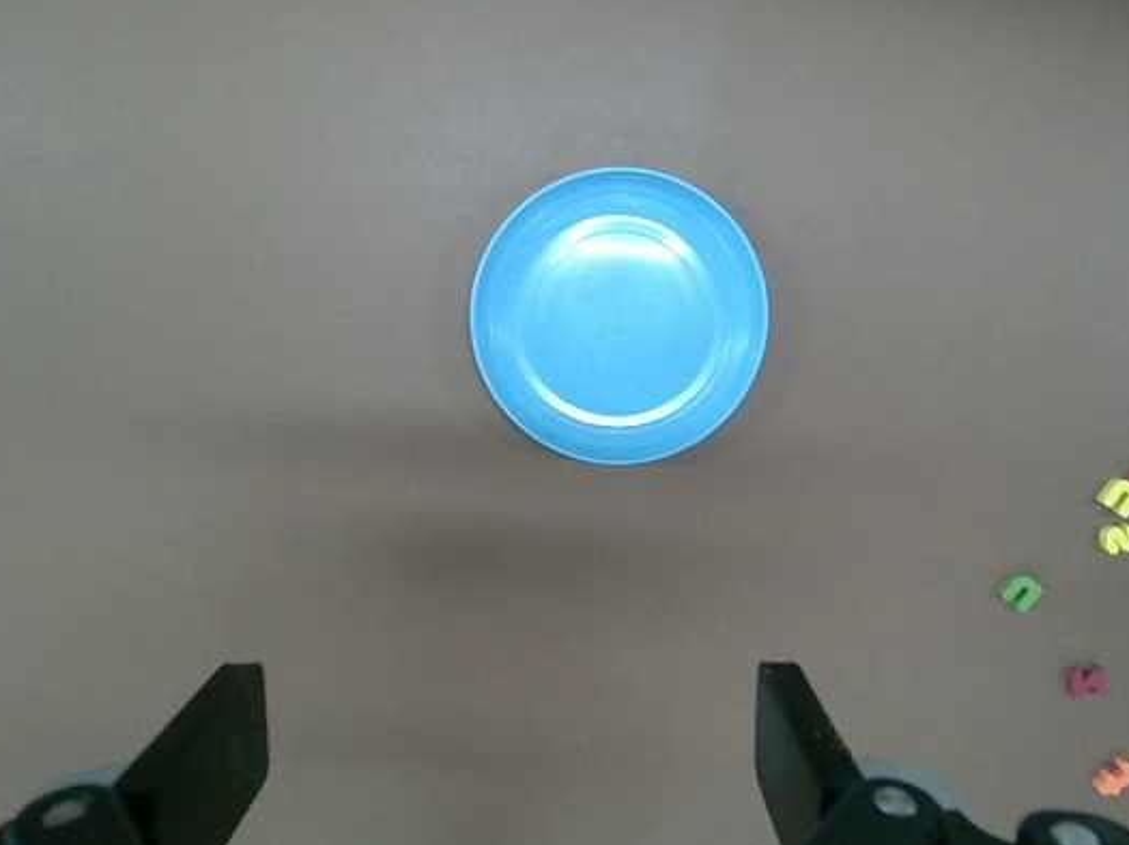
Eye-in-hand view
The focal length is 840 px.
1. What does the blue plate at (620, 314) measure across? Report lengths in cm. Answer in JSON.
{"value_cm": 20}
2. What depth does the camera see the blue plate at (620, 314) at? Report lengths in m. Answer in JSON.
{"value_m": 0.57}
